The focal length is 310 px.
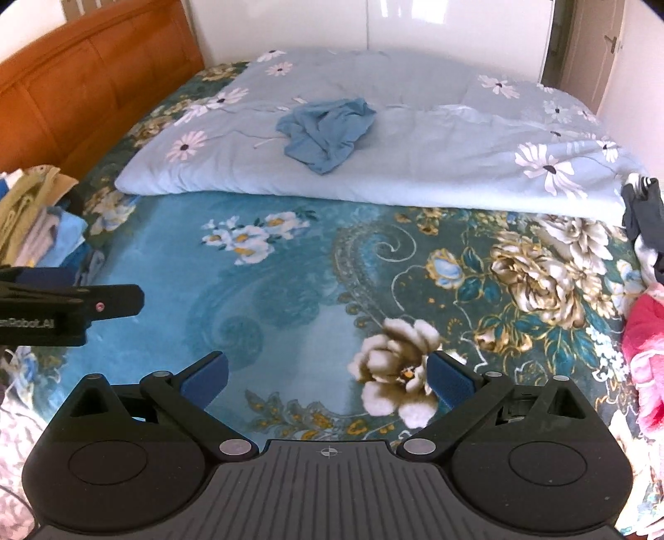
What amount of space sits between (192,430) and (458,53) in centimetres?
191.2

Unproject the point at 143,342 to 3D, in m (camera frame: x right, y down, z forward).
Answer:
(-0.330, 0.100, 0.466)

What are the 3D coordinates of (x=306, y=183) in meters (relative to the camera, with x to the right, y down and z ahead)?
(-0.052, -0.213, 0.618)

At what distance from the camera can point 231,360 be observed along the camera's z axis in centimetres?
44.4

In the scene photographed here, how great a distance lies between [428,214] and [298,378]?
40.1 cm

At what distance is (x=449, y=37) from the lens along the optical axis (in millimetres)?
1171

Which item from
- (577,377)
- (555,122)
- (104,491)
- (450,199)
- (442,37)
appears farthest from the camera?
(442,37)

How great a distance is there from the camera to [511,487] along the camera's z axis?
0.133 feet

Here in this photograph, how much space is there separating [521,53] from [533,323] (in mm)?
1689

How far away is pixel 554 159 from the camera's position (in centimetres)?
60.0

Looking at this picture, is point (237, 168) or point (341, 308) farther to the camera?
point (237, 168)

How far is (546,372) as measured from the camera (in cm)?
38.3

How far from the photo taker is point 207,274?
1.784 ft

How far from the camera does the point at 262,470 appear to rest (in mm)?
52

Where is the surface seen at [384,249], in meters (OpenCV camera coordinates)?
(0.097, -0.066, 0.549)

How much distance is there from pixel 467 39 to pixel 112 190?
71.12 inches

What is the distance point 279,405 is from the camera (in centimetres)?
40.1

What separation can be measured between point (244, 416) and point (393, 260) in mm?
353

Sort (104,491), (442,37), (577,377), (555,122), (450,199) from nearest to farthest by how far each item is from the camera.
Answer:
(104,491) → (577,377) → (450,199) → (555,122) → (442,37)

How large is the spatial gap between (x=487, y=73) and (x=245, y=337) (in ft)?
4.881

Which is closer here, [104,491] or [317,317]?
[104,491]

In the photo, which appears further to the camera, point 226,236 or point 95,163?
point 95,163

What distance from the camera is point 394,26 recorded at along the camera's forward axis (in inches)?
46.90
